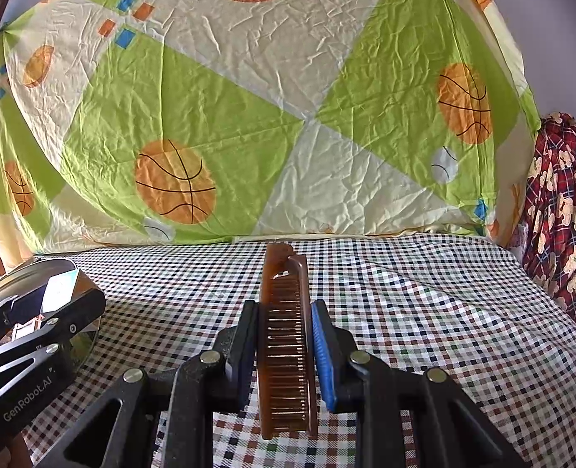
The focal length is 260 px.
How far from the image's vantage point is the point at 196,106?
36.5cm

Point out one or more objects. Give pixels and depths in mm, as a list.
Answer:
- ribbed brown plastic comb [286, 342]: 105 mm

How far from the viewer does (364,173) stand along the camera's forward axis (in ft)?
1.339

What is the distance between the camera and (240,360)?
2.95 inches

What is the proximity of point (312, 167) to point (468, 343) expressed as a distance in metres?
0.336

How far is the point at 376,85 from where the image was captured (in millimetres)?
355

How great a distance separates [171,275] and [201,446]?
366 mm

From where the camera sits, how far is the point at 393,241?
42.0 centimetres

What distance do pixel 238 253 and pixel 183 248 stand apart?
0.408ft

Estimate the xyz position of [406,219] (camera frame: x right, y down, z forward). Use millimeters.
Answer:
(214, -27, 430)

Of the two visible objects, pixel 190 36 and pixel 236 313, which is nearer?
pixel 236 313

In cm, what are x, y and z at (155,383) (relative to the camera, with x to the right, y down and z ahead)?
(-4.2, 4.7, 6.4)

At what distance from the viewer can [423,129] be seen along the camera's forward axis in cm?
37.6

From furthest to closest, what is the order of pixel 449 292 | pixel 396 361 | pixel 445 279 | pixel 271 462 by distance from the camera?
1. pixel 445 279
2. pixel 449 292
3. pixel 396 361
4. pixel 271 462

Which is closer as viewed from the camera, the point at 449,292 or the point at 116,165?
the point at 449,292

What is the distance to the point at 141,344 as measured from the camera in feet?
0.736

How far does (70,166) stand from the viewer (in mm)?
389

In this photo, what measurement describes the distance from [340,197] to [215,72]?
29.8 cm
